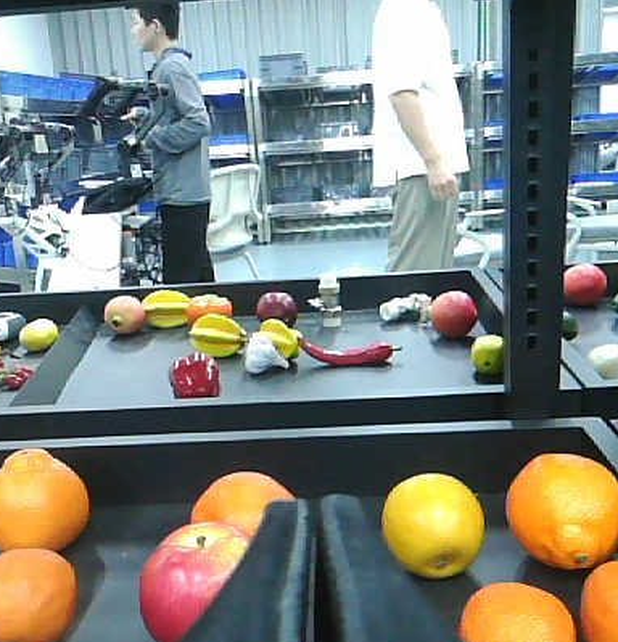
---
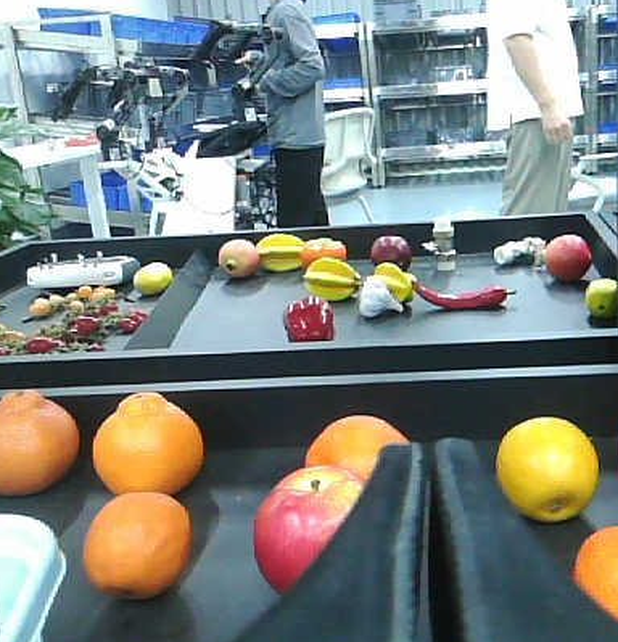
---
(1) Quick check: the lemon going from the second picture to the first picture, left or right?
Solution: left
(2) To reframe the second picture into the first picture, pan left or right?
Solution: right
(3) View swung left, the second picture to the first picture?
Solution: no
